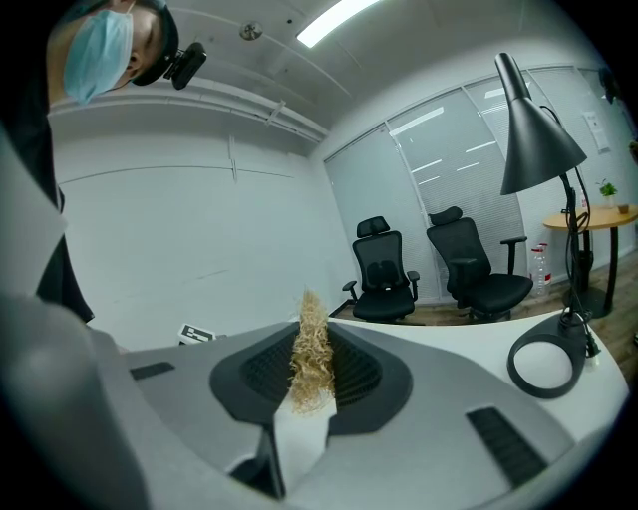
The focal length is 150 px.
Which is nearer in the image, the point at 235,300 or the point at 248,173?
the point at 235,300

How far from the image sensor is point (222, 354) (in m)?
0.059

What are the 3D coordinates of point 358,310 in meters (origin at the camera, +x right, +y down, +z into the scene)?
(0.348, 0.522, 1.208)

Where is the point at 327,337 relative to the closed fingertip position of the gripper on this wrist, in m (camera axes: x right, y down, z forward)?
(0.014, 0.008, -0.012)

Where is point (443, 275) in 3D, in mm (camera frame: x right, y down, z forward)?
(1470, 308, 1450)

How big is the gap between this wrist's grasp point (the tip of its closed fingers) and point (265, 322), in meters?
1.555

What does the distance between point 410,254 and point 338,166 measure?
161.6cm

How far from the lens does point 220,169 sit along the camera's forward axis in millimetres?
1359

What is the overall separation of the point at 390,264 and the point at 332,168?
1.688 meters

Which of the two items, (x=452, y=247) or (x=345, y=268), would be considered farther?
(x=345, y=268)

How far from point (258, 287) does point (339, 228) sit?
144.0 cm

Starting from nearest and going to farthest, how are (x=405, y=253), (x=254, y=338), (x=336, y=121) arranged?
(x=254, y=338)
(x=405, y=253)
(x=336, y=121)

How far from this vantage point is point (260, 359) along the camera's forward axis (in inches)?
2.53

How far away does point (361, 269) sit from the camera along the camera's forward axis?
5.169 feet

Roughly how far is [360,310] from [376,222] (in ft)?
2.907

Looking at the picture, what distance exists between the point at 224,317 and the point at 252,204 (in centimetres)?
118.4

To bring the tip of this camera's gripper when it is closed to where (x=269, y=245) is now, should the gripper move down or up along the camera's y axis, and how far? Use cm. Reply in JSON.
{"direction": "up", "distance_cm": 9.4}

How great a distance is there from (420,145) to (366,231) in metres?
1.225

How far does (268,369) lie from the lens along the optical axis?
0.068 m

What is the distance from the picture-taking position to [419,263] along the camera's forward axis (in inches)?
64.44

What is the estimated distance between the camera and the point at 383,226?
1447 mm

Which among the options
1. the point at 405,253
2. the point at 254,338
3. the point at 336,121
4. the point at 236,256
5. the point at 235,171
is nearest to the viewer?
the point at 254,338

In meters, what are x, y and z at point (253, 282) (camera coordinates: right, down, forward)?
(-0.634, 0.330, 1.408)

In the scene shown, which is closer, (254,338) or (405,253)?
(254,338)

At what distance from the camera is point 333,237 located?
7.836ft

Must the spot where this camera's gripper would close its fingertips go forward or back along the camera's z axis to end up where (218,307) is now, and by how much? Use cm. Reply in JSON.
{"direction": "forward", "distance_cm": 102.4}

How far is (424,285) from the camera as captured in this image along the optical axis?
5.329 ft
